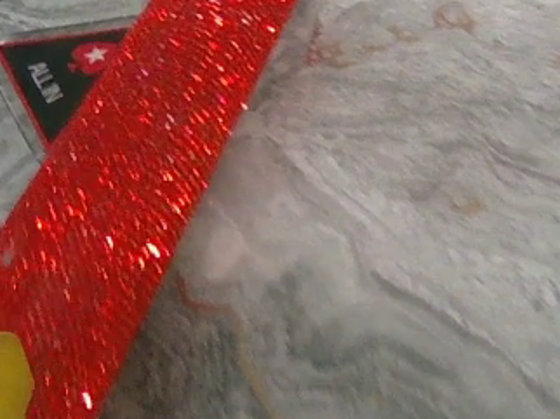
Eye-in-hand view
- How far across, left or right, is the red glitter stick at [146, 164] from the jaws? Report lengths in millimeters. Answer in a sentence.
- Relative to the jaws, the side-to-side position of the red glitter stick at [146, 164] is 51 millimeters left.
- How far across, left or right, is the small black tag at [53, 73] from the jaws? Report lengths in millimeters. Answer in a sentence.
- Relative to the jaws, the side-to-side position of the small black tag at [53, 73] is 101 millimeters left.
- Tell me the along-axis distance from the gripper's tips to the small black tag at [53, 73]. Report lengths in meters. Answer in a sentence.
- Looking down the gripper's axis, the fingertips are behind the small black tag at [53, 73] by 0.133 meters.
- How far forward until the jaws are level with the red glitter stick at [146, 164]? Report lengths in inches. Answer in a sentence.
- The forward offset of the red glitter stick at [146, 164] from the gripper's fingertips along the tool axis is 2.7 inches.
